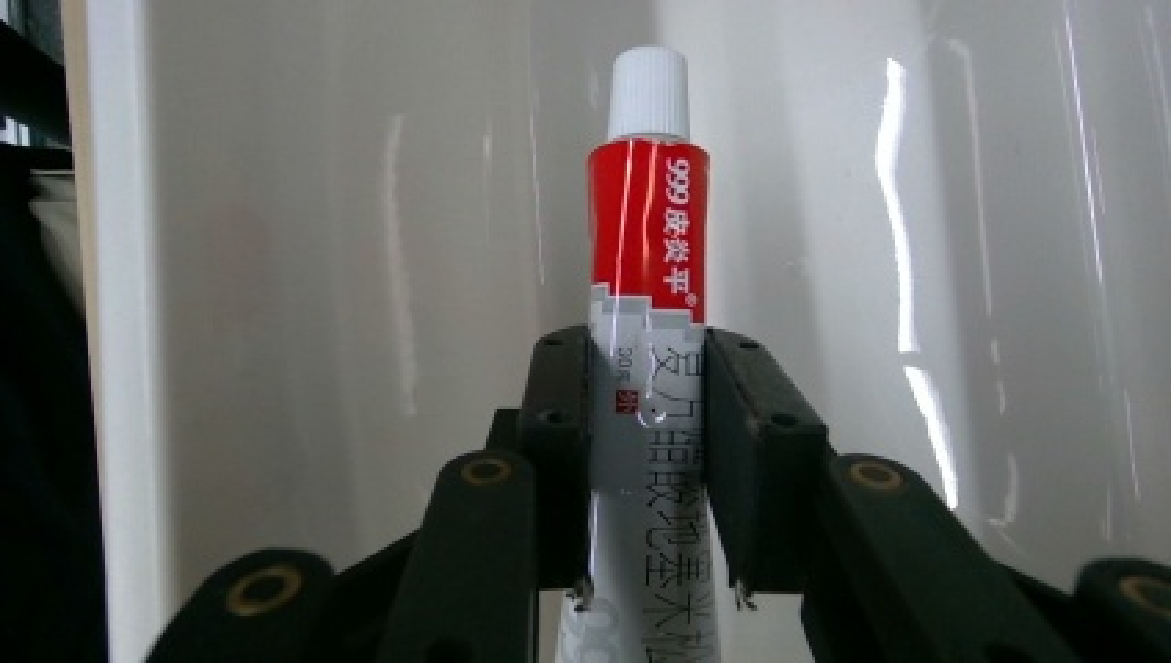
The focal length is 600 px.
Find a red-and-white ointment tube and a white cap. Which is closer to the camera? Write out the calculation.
Red-and-white ointment tube: at (644, 620), depth ≈ 9.0 cm
White cap: at (647, 92), depth ≈ 11.0 cm
Depths: 9.0 < 11.0
Answer: red-and-white ointment tube
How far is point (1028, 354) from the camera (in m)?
0.162
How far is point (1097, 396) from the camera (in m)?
0.159
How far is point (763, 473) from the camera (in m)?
0.074
